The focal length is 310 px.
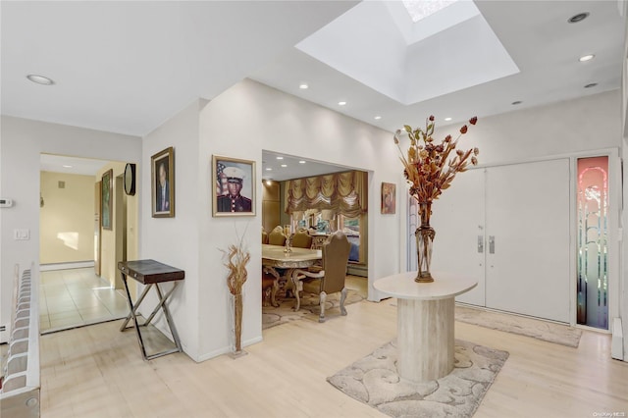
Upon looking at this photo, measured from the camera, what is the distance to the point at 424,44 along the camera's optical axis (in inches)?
152

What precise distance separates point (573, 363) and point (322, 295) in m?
2.60

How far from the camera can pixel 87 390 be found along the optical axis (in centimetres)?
241

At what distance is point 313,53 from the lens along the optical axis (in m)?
2.88

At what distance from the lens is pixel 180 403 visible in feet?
7.36

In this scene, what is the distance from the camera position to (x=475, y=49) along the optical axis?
11.4ft

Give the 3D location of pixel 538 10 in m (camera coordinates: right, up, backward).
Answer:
(1.64, 1.45, -2.25)

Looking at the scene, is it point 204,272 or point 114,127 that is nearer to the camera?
point 204,272

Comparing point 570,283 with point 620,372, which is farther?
point 570,283

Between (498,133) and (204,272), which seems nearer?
(204,272)

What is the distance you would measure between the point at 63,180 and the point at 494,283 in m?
9.56

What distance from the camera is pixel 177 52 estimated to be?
81.3 inches

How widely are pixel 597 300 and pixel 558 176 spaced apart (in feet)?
5.18

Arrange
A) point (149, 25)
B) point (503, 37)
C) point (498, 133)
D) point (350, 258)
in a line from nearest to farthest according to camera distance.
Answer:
point (149, 25), point (503, 37), point (498, 133), point (350, 258)

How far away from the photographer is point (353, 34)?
3309mm

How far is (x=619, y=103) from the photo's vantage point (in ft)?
11.6

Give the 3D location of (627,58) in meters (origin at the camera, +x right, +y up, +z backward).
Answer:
(2.00, 0.96, -1.97)

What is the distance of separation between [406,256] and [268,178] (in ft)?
16.1

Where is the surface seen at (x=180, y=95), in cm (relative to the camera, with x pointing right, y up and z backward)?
(-122, 104, -282)

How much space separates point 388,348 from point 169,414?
202cm

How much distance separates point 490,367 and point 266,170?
614cm

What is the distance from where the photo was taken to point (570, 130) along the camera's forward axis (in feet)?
12.8

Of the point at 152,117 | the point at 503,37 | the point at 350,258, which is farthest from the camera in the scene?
the point at 350,258
